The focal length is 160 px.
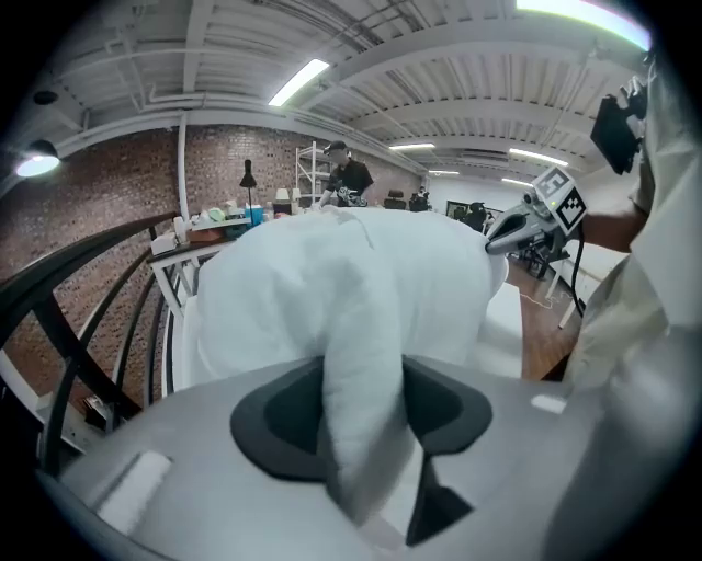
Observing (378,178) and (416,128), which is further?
(378,178)

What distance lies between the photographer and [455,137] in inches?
117.14

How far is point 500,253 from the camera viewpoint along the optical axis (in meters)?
0.222

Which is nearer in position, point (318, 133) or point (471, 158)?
point (318, 133)

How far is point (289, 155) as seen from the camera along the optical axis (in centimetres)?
275.4

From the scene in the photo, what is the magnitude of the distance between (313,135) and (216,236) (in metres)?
3.382

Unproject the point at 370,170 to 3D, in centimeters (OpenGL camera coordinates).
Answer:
(47.1, 313.4, -437.8)

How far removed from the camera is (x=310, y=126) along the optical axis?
8.855ft

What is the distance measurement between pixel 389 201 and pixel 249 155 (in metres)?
2.865

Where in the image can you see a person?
[342,176]

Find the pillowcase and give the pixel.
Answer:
(352,274)

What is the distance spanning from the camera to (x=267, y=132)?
2265mm

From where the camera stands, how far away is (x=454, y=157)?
381.7 centimetres

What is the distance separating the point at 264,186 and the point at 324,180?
1.406m

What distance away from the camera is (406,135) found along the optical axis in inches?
143.37

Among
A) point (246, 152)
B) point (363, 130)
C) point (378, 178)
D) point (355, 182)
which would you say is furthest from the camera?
point (378, 178)

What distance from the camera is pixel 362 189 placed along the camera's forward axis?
65.88 inches

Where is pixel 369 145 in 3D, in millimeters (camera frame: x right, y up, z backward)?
(408, 3608, -3828)

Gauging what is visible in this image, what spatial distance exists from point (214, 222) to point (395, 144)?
5331mm
